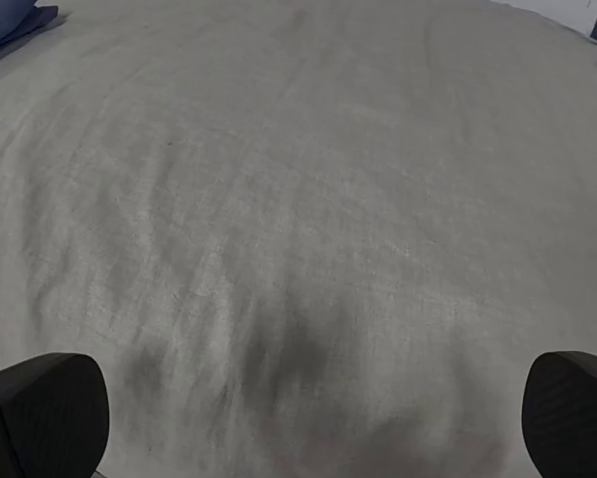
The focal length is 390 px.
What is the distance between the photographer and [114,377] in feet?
0.445

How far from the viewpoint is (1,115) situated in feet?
0.664

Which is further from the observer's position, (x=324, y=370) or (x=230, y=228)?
(x=230, y=228)

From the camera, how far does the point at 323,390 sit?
14.4cm

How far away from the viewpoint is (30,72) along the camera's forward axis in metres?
0.240

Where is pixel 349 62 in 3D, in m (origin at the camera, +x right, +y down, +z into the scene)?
(0.046, -0.160, 0.326)

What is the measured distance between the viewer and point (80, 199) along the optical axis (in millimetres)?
176

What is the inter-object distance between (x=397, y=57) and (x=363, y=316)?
29.8cm

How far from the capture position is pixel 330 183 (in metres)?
0.215

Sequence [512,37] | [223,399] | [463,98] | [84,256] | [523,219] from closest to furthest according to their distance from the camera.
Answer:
[223,399], [84,256], [523,219], [463,98], [512,37]

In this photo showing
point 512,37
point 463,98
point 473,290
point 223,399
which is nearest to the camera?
point 223,399

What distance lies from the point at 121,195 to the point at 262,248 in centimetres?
7.7

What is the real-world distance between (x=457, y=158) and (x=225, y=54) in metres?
0.209

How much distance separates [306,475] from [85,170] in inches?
7.05

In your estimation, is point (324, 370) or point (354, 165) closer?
point (324, 370)

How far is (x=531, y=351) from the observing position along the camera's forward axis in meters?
0.161

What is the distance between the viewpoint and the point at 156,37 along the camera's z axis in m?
0.303

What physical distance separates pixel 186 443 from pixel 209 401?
0.060 feet

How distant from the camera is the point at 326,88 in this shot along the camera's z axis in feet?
0.943

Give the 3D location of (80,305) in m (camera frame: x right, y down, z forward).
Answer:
(-0.091, 0.031, 0.148)

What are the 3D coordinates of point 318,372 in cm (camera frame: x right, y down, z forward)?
(0.7, 5.3, 14.8)

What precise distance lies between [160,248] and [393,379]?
0.113m

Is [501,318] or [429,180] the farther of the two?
[429,180]
